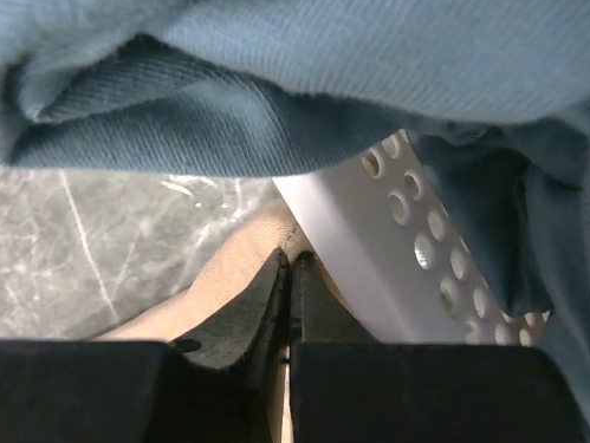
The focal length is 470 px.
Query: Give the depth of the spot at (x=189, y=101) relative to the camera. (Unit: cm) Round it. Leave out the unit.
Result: 7
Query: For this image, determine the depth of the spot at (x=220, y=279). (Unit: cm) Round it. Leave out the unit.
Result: 20
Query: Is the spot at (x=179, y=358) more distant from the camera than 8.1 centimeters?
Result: no
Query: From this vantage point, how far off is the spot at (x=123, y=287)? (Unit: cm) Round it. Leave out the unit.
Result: 24
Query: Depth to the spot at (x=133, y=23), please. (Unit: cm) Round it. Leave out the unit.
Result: 5
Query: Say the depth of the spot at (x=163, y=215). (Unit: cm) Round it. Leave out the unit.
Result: 22
